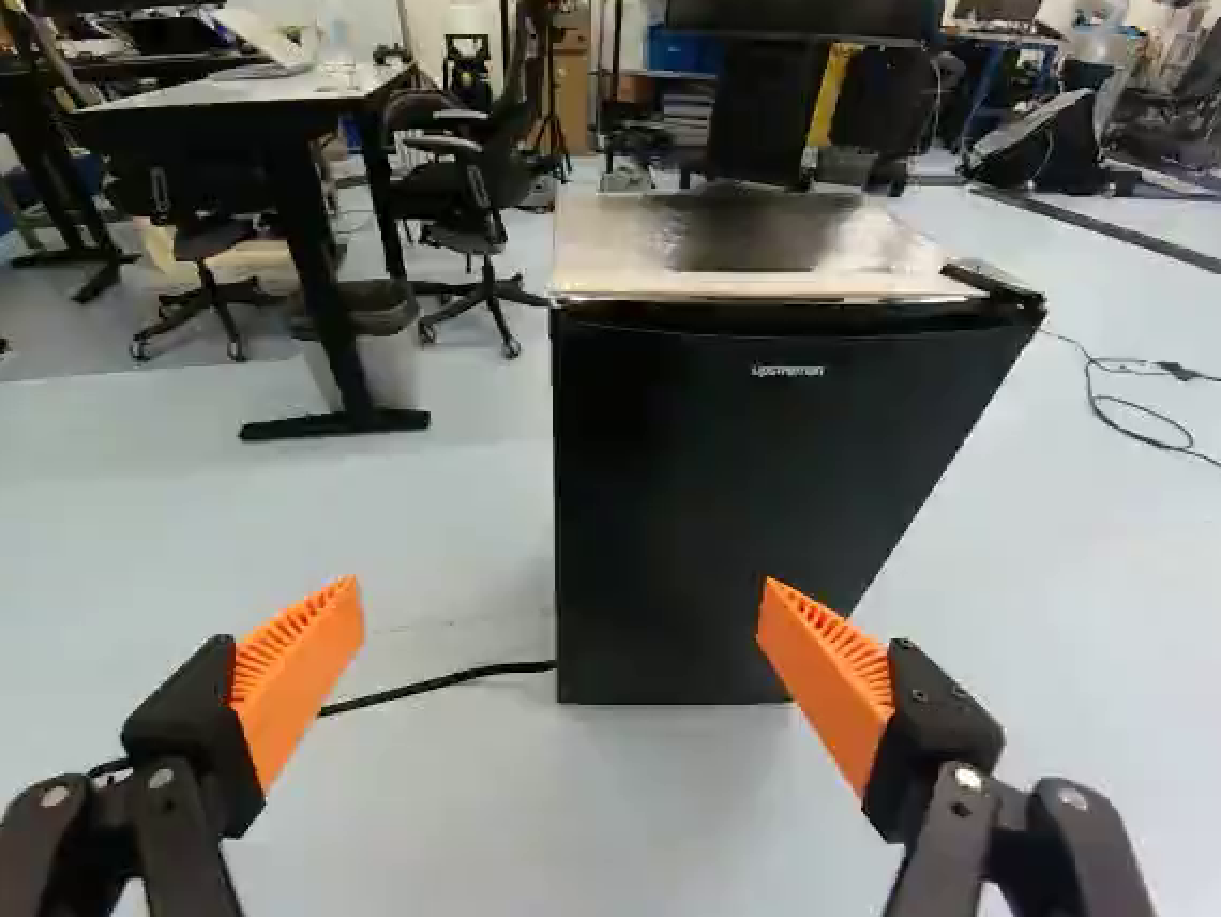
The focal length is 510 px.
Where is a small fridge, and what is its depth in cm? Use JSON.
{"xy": [780, 363], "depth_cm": 49.6}
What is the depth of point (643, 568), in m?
0.701
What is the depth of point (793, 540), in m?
0.665
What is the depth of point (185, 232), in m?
1.776
